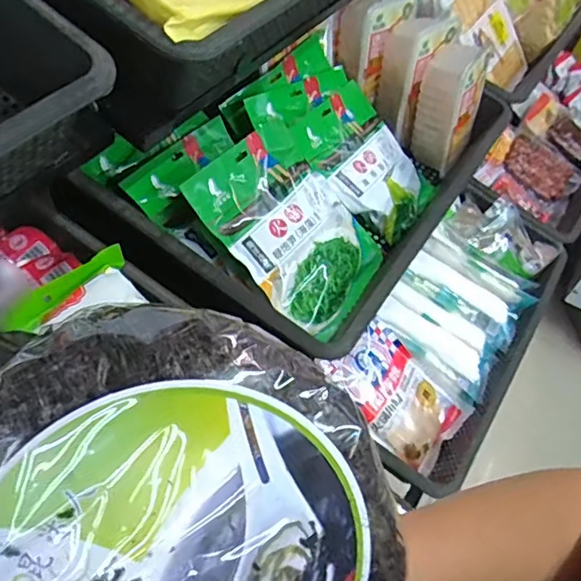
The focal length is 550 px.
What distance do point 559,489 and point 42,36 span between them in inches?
19.74

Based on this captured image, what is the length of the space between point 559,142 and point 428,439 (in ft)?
2.679

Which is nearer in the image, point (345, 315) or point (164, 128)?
point (164, 128)

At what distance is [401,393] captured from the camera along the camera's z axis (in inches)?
32.87

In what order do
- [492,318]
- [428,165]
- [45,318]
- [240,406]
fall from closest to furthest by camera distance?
[240,406] → [45,318] → [428,165] → [492,318]

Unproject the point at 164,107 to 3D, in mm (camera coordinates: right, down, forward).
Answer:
(-117, -170, 514)

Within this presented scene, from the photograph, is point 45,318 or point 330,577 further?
point 45,318

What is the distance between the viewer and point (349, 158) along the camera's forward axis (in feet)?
2.539

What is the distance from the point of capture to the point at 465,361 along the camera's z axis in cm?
91.0

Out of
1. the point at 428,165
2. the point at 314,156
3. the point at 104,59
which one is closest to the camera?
the point at 104,59

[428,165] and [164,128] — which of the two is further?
[428,165]

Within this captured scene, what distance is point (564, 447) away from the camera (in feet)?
6.158

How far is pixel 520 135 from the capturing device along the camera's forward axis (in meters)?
1.259

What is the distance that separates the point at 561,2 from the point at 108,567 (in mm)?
1162

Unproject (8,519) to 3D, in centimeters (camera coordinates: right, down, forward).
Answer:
(-8.6, 7.0, 16.9)

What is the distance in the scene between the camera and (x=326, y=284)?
2.113 feet

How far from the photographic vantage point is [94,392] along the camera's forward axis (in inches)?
6.94

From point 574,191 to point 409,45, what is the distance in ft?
2.121

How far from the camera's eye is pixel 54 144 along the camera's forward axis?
0.448m

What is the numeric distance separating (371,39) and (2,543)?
2.642 feet

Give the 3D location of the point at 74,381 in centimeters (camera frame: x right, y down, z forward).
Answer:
(-6.8, 2.9, 17.5)

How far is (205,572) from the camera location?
0.615 ft

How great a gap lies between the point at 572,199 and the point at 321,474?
1.228m
